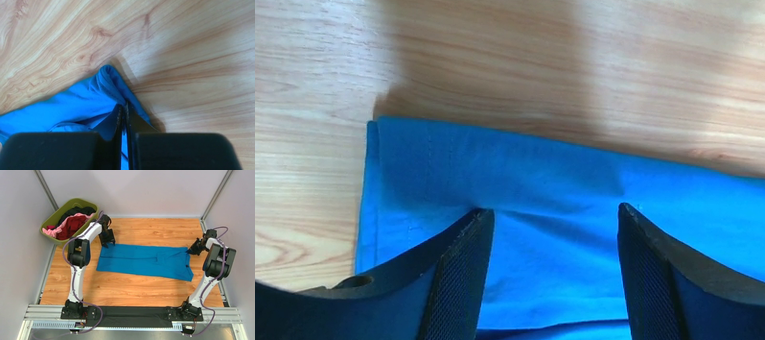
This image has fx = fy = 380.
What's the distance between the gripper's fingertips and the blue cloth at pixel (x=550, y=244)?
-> 1.0 inches
